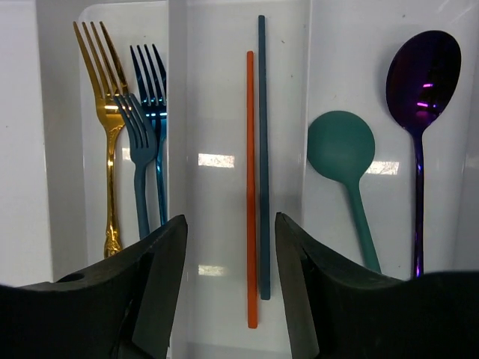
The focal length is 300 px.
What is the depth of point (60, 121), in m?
0.194
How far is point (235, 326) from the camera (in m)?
0.210
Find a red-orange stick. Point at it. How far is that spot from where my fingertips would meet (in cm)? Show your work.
Where the fingertips would meet: pixel (230, 219), depth ~ 14.9 cm
Red-orange stick: pixel (251, 187), depth ~ 19.3 cm
Forward = object depth - fingertip depth = 19.3 - 14.9 = 4.4 cm
Right of the fingertips ~ 1.2 cm
Down from the fingertips ~ -1.6 cm
Distance = sqrt(forward**2 + right**2 + down**2) = sqrt(4.4**2 + 1.2**2 + (-1.6)**2) = 4.8 cm
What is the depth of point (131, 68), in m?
0.190
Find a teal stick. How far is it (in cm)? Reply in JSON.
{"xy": [263, 158], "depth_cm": 18.9}
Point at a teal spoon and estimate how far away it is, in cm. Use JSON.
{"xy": [346, 160], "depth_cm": 17.6}
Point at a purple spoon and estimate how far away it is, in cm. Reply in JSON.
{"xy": [420, 97], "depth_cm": 16.1}
